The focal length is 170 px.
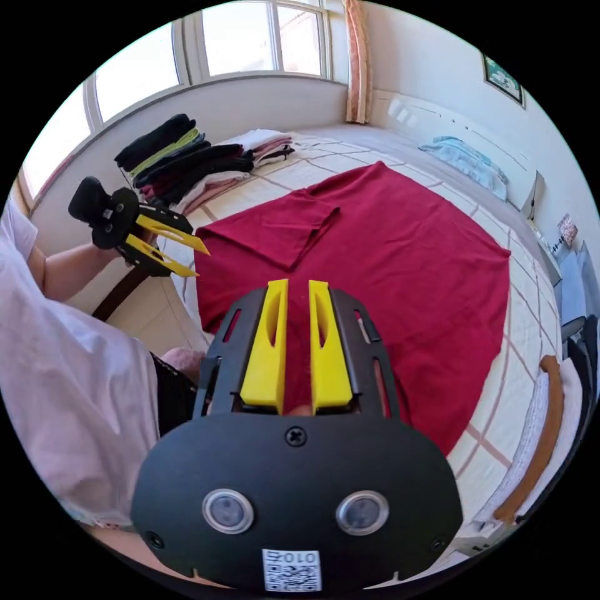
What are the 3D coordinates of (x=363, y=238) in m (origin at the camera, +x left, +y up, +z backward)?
(-0.116, 0.126, -0.301)

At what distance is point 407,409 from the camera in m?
0.171

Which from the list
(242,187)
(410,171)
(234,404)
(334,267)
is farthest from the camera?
(410,171)

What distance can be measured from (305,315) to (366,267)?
130 mm

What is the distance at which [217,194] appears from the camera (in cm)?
42.0

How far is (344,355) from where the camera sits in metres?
0.075

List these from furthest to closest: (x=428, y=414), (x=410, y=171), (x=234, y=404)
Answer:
(x=410, y=171), (x=428, y=414), (x=234, y=404)

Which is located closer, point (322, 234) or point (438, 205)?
point (322, 234)

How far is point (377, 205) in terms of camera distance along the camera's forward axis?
0.359 metres

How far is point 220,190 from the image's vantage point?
0.421 m

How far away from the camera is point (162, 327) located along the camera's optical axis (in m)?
0.948

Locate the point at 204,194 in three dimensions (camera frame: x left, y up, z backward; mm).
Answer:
(278, 325, -403)

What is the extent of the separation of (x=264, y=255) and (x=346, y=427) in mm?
277

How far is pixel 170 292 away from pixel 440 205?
1.581 meters

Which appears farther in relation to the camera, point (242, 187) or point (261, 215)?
point (242, 187)

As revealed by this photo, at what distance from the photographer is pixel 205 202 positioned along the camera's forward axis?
0.408 metres

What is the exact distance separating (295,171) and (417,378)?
0.628 meters

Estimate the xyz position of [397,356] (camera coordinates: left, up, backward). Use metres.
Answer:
(-0.125, -0.065, -0.203)

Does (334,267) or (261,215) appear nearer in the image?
(334,267)

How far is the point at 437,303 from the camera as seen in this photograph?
234 mm

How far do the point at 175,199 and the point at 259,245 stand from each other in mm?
321

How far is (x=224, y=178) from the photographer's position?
1.312 ft

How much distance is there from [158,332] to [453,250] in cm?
146.7
